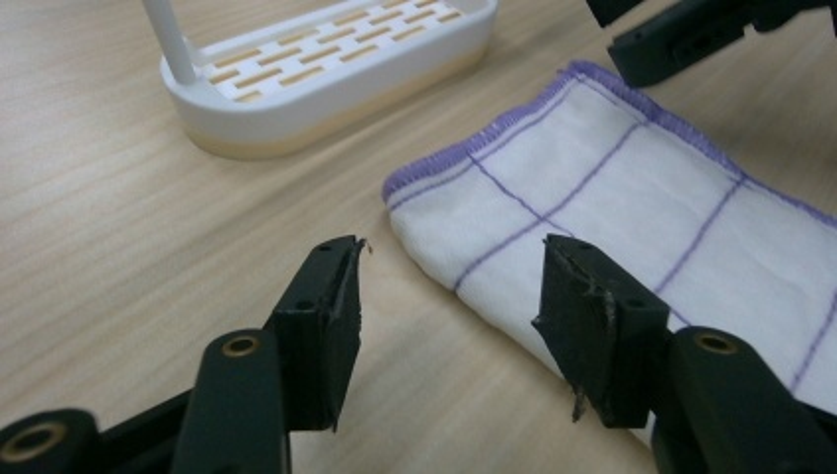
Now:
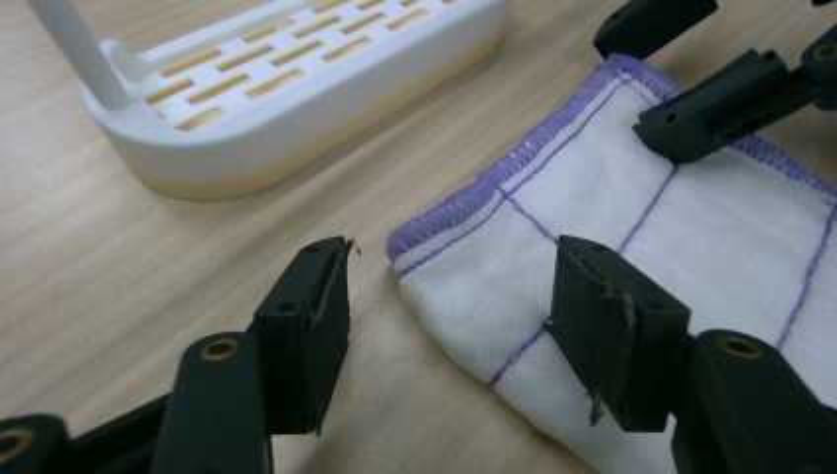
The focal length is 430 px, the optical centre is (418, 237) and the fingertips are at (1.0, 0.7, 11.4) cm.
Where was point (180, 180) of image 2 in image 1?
[227, 141]
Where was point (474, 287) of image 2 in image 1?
[447, 223]
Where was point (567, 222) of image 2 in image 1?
[521, 182]
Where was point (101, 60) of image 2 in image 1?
[182, 45]
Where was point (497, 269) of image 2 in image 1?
[465, 212]
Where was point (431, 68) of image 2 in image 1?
[425, 70]
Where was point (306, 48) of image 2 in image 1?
[327, 51]
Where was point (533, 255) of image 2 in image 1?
[493, 205]
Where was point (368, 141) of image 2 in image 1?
[371, 124]
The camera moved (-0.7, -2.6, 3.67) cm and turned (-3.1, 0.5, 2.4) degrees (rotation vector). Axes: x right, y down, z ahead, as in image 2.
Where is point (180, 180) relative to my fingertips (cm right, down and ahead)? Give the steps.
Match in image 1: (227, 141)
Lens distortion: small
Corrected for the turn = (227, 141) rotated by (3.1, -0.5, -2.4) degrees = (216, 124)
Parallax in y = 124 − 180 = -56 px
Pixels from centre = 124 − 237 = -113 px
Depth = (focal length × move down − pixels from centre × move ahead) ÷ parallax = (430 × (-2.6) − (-113) × 3.67) ÷ (-56) = (-1118 − (-414.71)) ÷ (-56) = -703.29 ÷ (-56) = 12.6 cm
Right of the camera = (x − centre x) × depth ÷ focal length = (180 − 418) × 12.6 ÷ 430 = -7.0 cm
Down from the camera = (y − centre y) × depth ÷ focal length = (180 − 237) × 12.6 ÷ 430 = -1.7 cm
Offset = (right, down, depth) − fingertips = (-7.0, -1.7, 12.6) − (1.0, 0.7, 11.4) = (-8.0, -2.4, 1.2) cm
Between the fingers? no
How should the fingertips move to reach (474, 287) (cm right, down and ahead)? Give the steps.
Match in image 1: (447, 223)
Lens distortion: small
Corrected for the turn = (447, 223) rotated by (3.1, -0.5, -2.4) degrees = (442, 199)
Parallax in y = 199 − 287 = -88 px
Pixels from centre = 199 − 237 = -38 px
Depth = (focal length × move down − pixels from centre × move ahead) ÷ parallax = (430 × (-2.6) − (-38) × 3.67) ÷ (-88) = (-1118 − (-139.46)) ÷ (-88) = -978.54 ÷ (-88) = 11.1 cm
Right of the camera = (x − centre x) × depth ÷ focal length = (474 − 418) × 11.1 ÷ 430 = 1.4 cm
Down from the camera = (y − centre y) × depth ÷ focal length = (287 − 237) × 11.1 ÷ 430 = 1.3 cm
Offset = (right, down, depth) − fingertips = (1.4, 1.3, 11.1) − (1.0, 0.7, 11.4) = (0.4, 0.6, -0.3) cm
Between the fingers? yes
